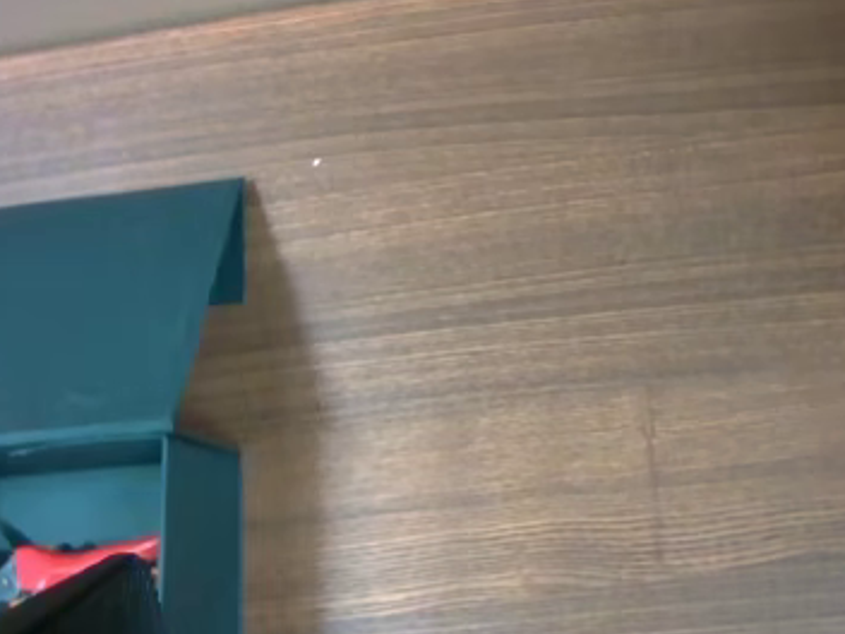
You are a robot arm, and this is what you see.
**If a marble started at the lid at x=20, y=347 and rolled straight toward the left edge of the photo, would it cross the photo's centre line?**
no

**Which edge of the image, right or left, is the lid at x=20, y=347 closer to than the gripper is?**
left

